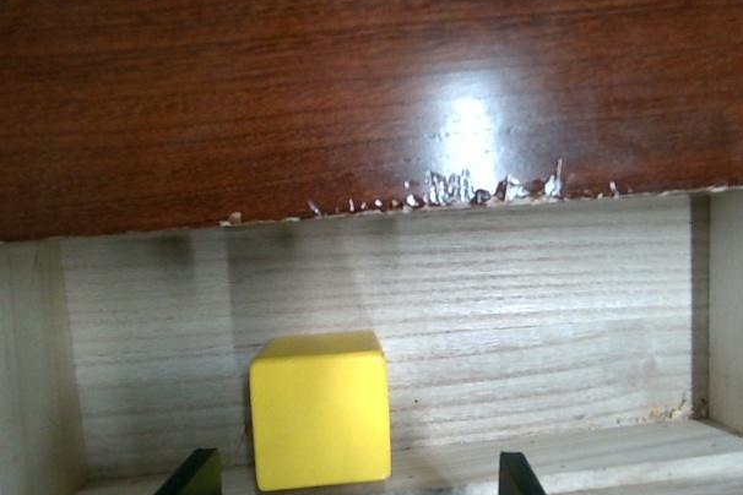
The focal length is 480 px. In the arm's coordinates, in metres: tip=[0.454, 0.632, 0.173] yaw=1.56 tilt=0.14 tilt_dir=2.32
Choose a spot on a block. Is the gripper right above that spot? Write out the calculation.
Block: pixel (323, 409)
Going straight down, the gripper lands at: (363, 454)
Gap right in the image ≈ -0.014 m
Gap up in the image ≈ 0.018 m
Image right, in the arm's axes = (cos(yaw), sin(yaw)) = (cos(1.56), sin(1.56)) = (0.011, 1.000)
Image up, in the arm's axes = (-sin(yaw), cos(yaw)) = (-1.000, 0.011)
Move = gap right × image right + gap up × image up = -0.014 × (0.011, 1.000) + 0.018 × (-1.000, 0.011) = (-0.018, -0.014) m
Goal = tip + move = (0.454, 0.632) + (-0.018, -0.014) = (0.436, 0.618) m
Length of the move = √((-0.018)² + (-0.014)²) = 0.023 m
Lined up (within 0.02 m)? 0.023 ≥ 0.02, so no
